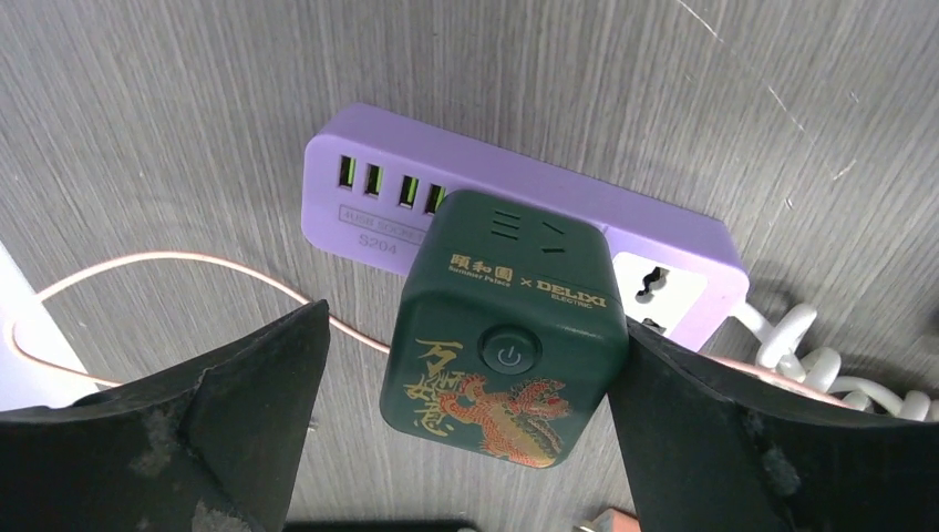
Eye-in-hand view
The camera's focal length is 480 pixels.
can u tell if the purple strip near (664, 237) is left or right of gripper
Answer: Right
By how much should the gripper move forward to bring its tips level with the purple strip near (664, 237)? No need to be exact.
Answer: 0.03 m
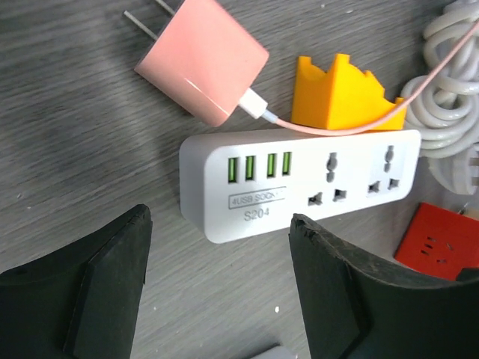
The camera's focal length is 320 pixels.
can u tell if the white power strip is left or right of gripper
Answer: Right
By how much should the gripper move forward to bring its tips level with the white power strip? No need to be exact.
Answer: 0.03 m
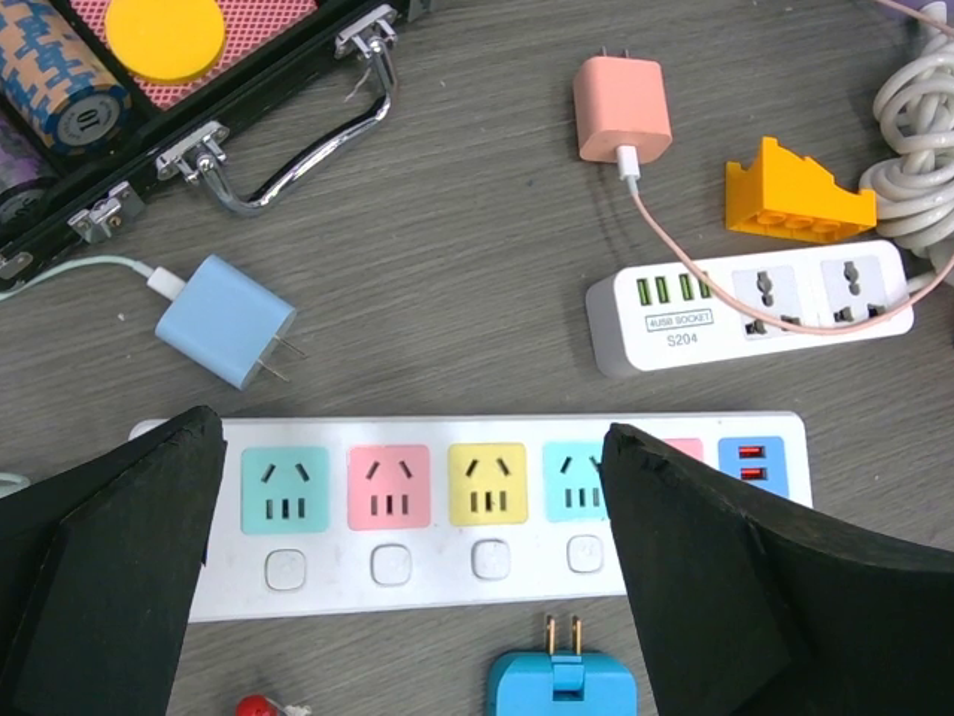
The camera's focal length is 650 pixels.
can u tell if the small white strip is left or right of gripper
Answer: Right
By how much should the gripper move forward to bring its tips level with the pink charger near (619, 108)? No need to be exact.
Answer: 0.21 m
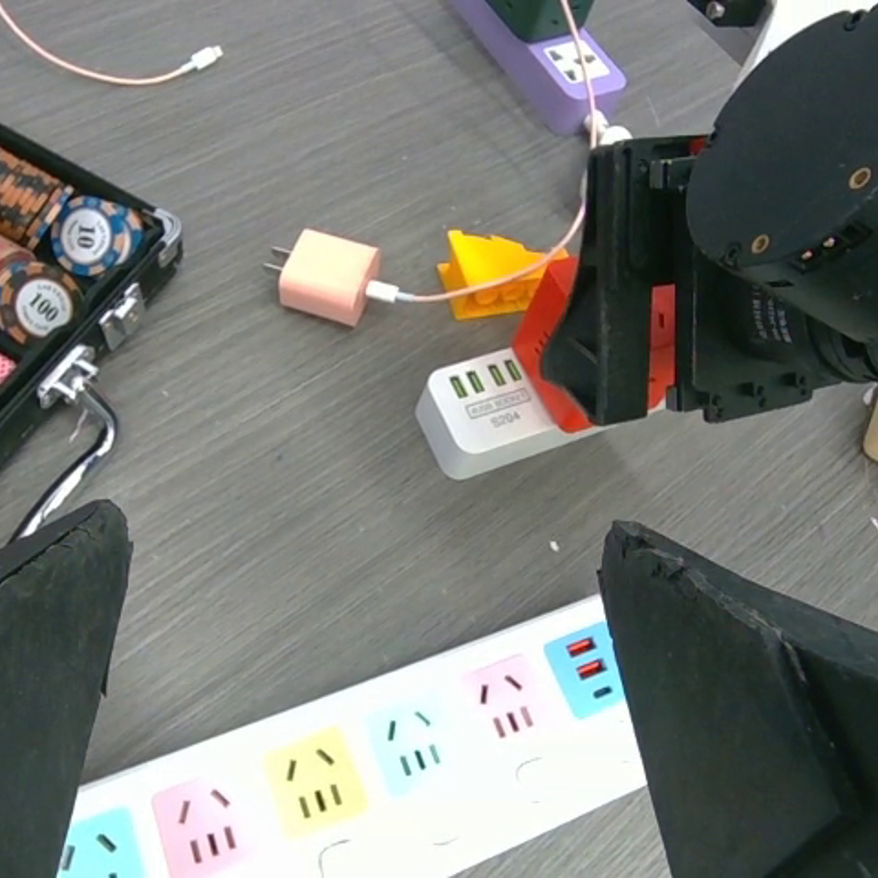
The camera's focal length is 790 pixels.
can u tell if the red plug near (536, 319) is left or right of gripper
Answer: Right
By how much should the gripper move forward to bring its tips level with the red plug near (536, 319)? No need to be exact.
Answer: 0.20 m
